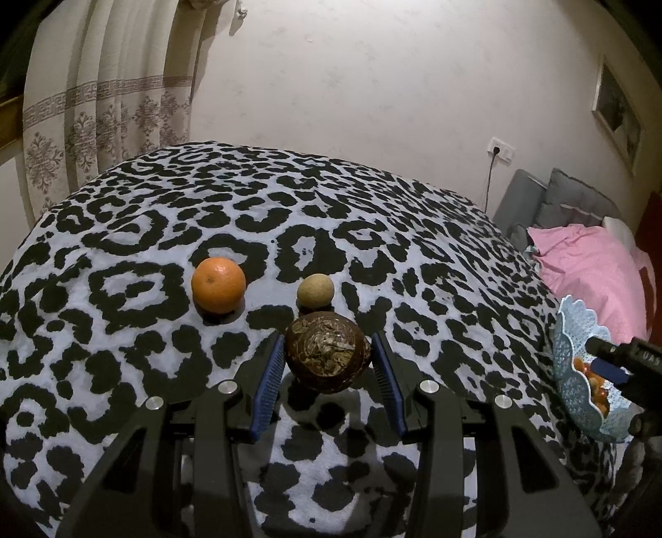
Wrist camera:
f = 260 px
distant one of pixel x=262, y=118, pixel x=300, y=178:
pixel x=262, y=118
measured depth of pixel x=223, y=325 (centimetres):
16.2
less depth (pixel x=474, y=171 vs pixel x=139, y=221):
pixel x=139, y=221
depth reading for pixel x=208, y=99 (centimetres):
86.6
depth to pixel x=448, y=99 (centimetres):
88.2
